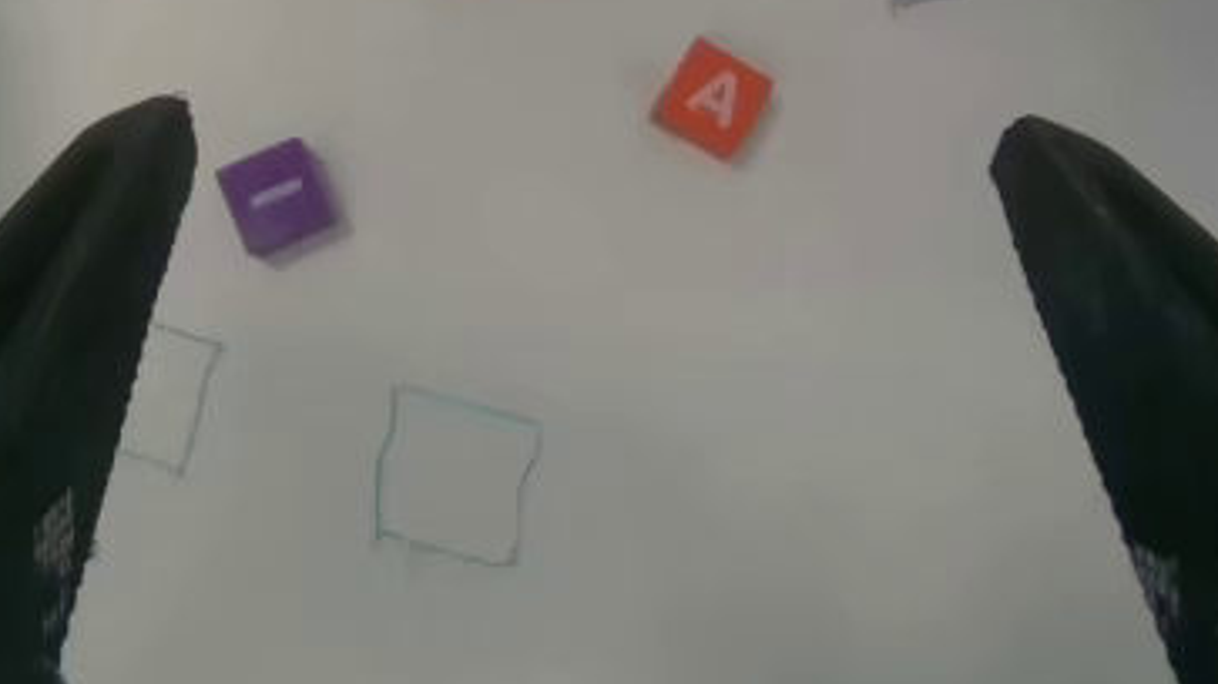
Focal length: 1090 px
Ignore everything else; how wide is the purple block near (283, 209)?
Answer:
3.0 cm
